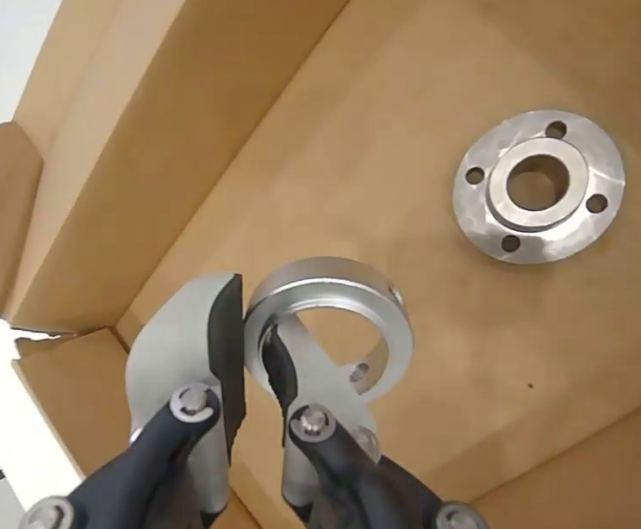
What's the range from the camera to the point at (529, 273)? Somewhere near 175 mm.
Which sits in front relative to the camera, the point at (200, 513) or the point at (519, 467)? the point at (200, 513)
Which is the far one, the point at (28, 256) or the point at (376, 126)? The point at (28, 256) is further away.
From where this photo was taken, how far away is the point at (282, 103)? Close to 214 mm.
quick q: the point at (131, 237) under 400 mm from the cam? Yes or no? yes
